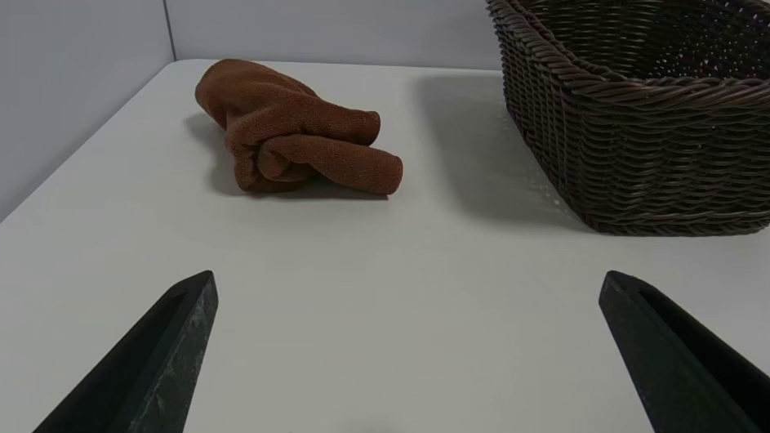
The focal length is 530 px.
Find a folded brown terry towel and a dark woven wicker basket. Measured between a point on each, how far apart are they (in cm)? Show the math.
Folded brown terry towel: at (296, 130), depth ~ 33.0 cm
Dark woven wicker basket: at (675, 154), depth ~ 28.1 cm
Offset across the image ~ 21.1 cm
Depth offset = 33.0 - 28.1 = 4.9 cm
Total distance = sqrt(offset across the image**2 + depth offset**2) = sqrt(21.1**2 + 4.9**2) = 21.7 cm
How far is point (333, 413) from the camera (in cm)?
22.7
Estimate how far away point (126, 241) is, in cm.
31.9
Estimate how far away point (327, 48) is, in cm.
60.0
